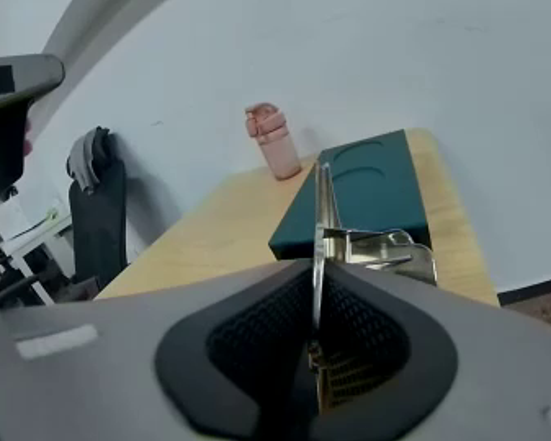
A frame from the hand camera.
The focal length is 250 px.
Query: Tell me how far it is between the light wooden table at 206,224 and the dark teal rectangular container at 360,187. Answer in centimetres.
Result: 37.5 centimetres
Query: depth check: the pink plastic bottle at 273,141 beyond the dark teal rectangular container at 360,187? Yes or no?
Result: Yes
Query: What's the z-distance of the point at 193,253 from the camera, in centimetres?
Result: 46.0 centimetres
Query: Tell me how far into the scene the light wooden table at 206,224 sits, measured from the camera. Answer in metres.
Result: 0.546 metres
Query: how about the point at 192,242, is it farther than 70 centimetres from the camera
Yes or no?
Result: No
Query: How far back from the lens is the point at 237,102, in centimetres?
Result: 63.9 centimetres
